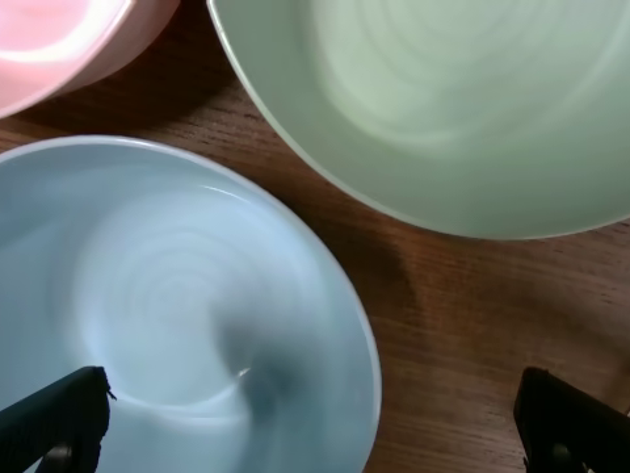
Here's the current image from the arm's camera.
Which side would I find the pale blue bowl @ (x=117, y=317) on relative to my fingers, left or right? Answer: left
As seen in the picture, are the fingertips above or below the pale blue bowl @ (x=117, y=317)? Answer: below
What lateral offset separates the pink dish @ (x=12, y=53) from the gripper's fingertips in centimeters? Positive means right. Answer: -9
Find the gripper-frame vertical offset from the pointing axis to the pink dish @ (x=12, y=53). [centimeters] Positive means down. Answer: -7
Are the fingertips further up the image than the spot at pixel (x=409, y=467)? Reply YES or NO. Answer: YES
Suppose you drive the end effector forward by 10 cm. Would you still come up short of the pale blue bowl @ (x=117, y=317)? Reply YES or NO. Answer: NO
